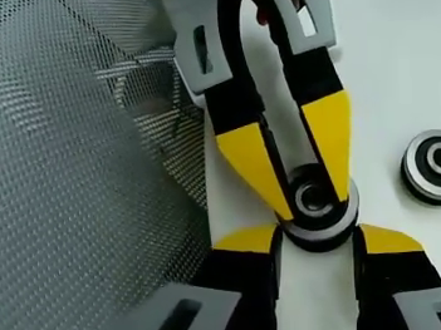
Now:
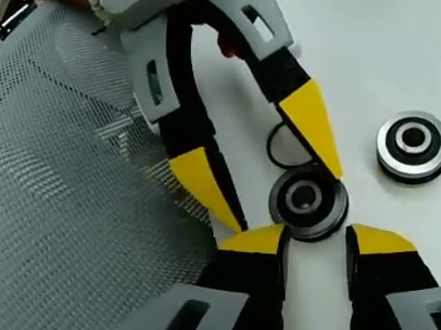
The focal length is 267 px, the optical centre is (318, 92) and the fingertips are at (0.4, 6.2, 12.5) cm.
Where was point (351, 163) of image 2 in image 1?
[372, 169]
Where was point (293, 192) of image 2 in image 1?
[304, 191]
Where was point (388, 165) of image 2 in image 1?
[414, 179]
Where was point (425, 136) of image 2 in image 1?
out of view
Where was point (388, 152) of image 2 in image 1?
[416, 167]
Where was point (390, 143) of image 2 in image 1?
[419, 158]
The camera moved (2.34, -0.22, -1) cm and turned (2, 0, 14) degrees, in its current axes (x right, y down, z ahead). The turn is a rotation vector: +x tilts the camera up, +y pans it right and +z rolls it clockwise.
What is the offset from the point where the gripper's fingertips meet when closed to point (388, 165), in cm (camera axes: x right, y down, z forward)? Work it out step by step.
In image 1: (414, 179)
Lens distortion: too large to triangulate
Estimated depth ≈ 13.3 cm
Right of the camera ≈ 3.7 cm
Down from the camera ≈ 3.8 cm
From the fingertips = (right, down, depth) - fingertips = (3.7, 3.8, 13.3) - (0.4, 6.2, 12.5) = (3.3, -2.4, 0.8) cm
Between the fingers? no
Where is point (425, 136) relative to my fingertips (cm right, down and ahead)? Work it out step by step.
In image 1: out of view, so can't triangulate
Estimated depth ≈ 13.5 cm
Right of the camera ≈ 5.8 cm
Down from the camera ≈ 2.3 cm
From the fingertips = (right, down, depth) - fingertips = (5.8, 2.3, 13.5) - (0.4, 6.2, 12.5) = (5.4, -3.9, 1.0) cm
Between the fingers? no
